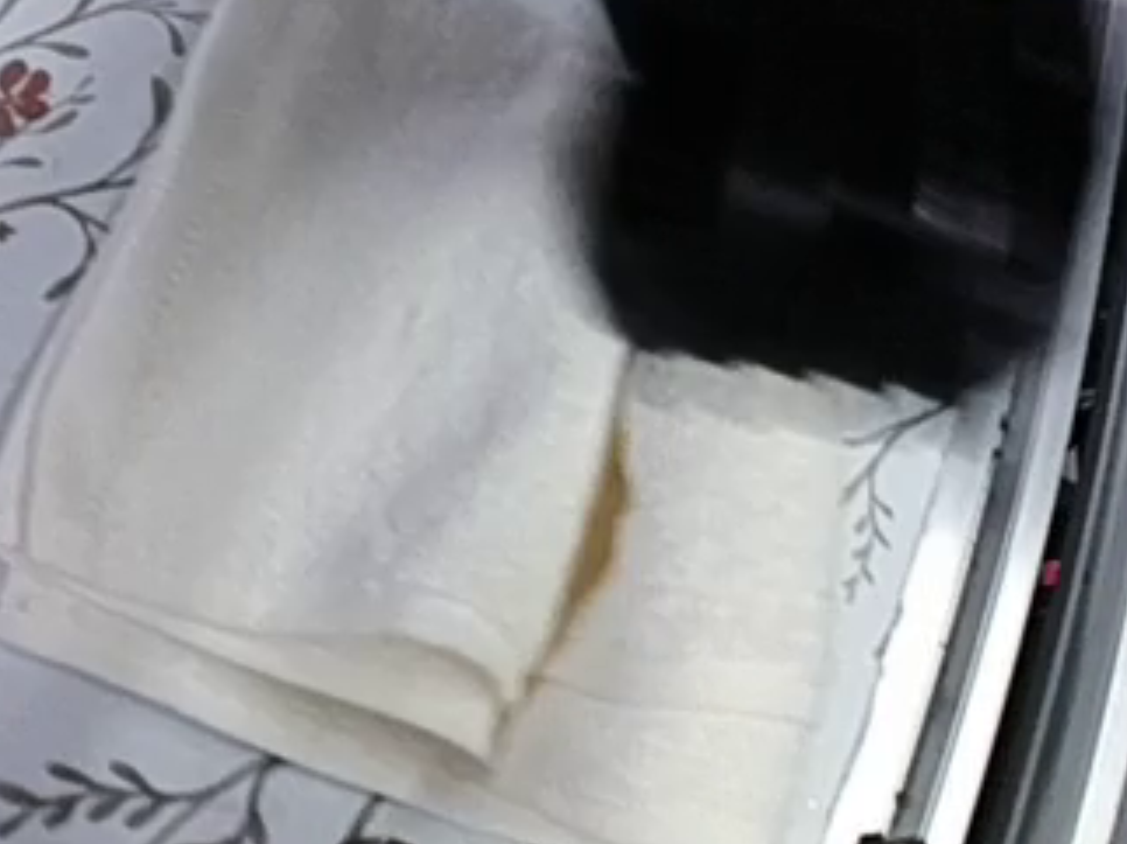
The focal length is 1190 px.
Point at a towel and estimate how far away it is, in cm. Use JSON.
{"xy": [341, 488], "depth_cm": 18.3}
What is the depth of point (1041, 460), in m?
0.248
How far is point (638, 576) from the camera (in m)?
0.193
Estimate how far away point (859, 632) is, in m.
0.201
